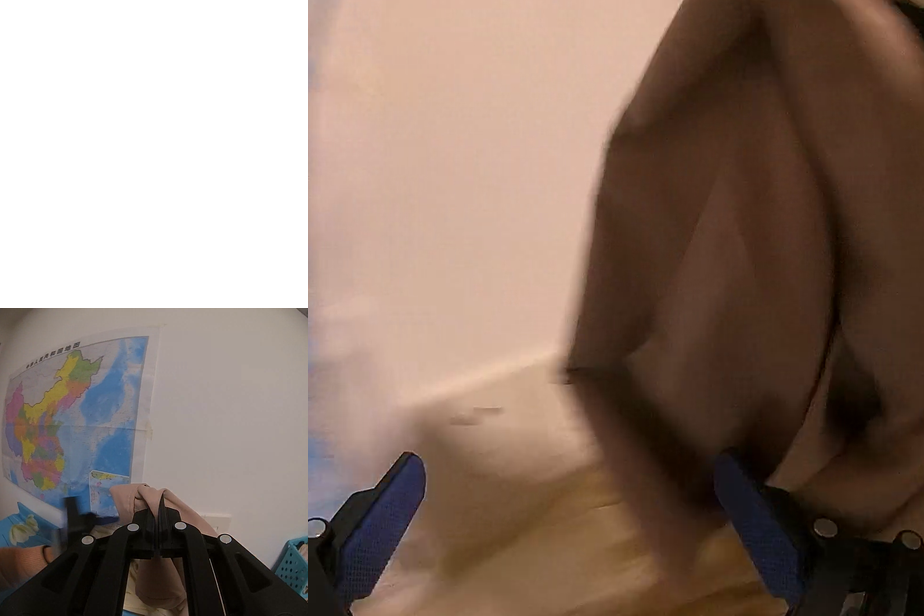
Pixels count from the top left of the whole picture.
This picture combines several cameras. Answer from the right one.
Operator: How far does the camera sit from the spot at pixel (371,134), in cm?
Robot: 15.2 cm.
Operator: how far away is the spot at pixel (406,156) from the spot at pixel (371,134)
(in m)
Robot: 0.027 m.
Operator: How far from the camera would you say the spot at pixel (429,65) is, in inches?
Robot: 6.9 in.
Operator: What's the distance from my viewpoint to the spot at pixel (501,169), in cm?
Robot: 22.9 cm.
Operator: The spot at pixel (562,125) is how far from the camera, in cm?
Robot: 28.1 cm.
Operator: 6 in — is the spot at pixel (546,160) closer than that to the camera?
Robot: Nope.
